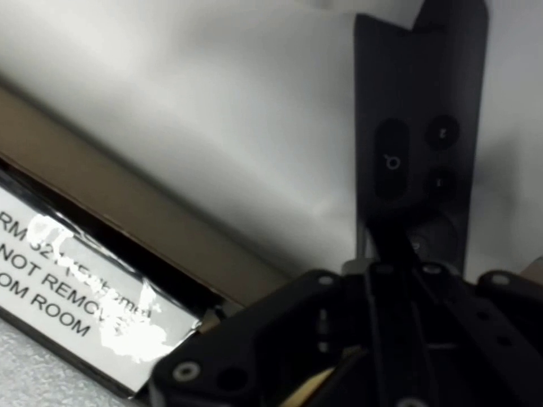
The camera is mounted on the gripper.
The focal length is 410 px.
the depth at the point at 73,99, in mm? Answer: 161 millimeters
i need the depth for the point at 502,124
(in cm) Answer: 15.4 centimeters
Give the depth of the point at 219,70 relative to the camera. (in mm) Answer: 153 millimeters
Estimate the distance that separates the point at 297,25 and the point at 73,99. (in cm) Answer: 8.7 centimeters
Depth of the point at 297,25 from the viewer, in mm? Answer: 145 millimeters
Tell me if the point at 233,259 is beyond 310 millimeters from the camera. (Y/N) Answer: N
